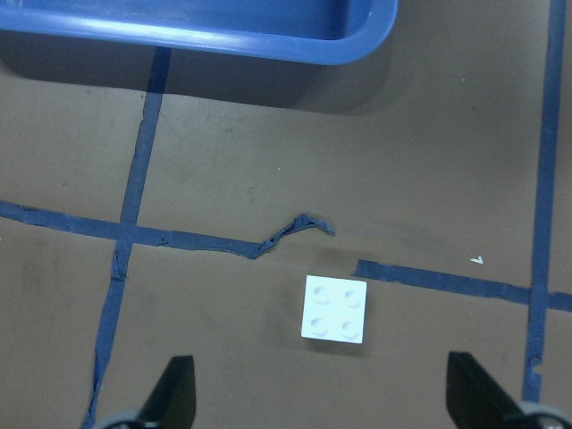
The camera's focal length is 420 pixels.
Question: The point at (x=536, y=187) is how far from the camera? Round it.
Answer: 24 cm

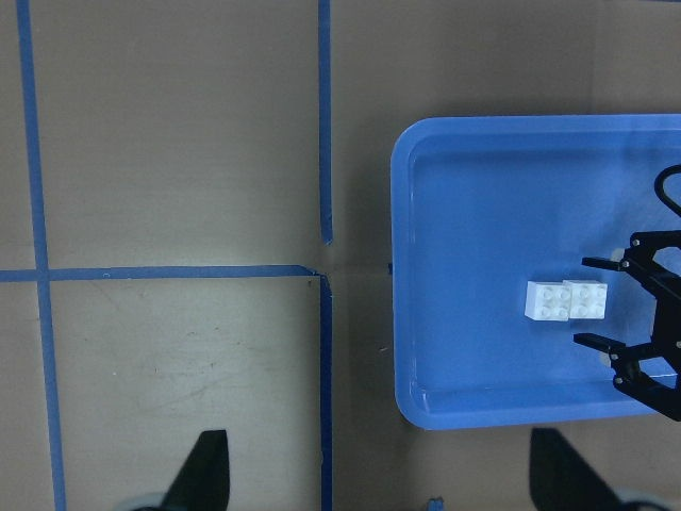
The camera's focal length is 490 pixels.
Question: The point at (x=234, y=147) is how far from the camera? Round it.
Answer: 42 cm

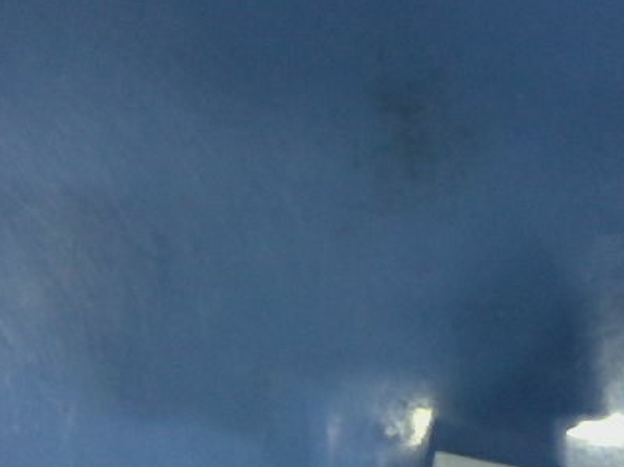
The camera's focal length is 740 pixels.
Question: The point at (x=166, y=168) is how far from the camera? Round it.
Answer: 16 cm

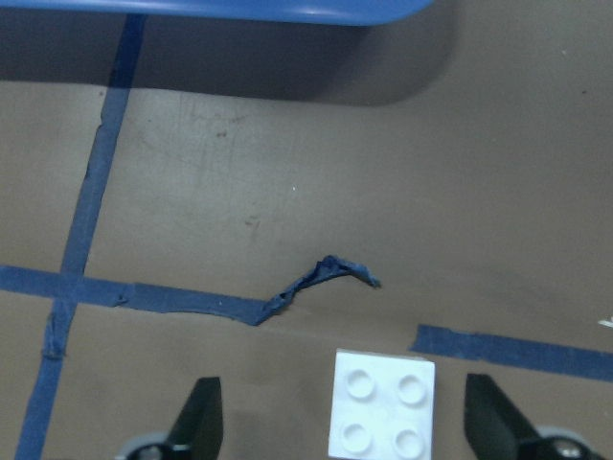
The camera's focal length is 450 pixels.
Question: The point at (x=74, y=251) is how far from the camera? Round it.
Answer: 18 cm

